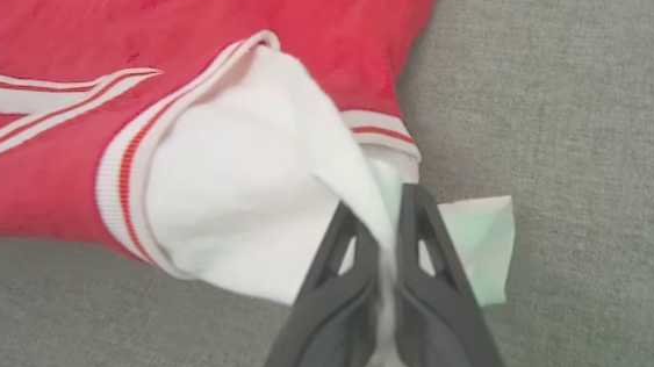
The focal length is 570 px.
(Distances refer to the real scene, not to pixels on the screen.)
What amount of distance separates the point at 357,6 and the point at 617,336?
16.0 centimetres

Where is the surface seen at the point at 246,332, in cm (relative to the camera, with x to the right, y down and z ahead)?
(-2.7, 5.0, 20.7)

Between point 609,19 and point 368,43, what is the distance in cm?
10.5

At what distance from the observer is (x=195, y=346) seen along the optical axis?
21.1 cm

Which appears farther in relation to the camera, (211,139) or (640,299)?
(640,299)

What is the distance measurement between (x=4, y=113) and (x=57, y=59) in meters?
0.081

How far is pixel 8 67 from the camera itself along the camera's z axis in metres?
0.294

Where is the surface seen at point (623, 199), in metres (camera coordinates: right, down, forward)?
(0.101, 0.006, 0.192)

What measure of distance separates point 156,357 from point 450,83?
15.0 centimetres

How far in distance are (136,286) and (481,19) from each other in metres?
0.180

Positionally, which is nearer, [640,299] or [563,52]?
[640,299]

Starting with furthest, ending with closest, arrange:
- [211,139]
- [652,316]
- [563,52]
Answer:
1. [563,52]
2. [652,316]
3. [211,139]

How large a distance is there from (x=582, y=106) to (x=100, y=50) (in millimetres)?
222

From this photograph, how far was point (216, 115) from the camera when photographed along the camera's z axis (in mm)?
125

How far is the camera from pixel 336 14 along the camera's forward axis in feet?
0.807

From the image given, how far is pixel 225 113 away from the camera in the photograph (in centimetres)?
12.6

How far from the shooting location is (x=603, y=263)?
18.4 cm

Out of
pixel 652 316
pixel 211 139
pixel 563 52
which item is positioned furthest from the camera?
pixel 563 52

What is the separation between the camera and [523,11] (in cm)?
24.5

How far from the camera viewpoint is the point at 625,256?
0.183 m

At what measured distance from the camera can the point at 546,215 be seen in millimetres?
196

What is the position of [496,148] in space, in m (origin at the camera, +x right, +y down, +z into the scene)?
(0.064, -0.013, 0.213)
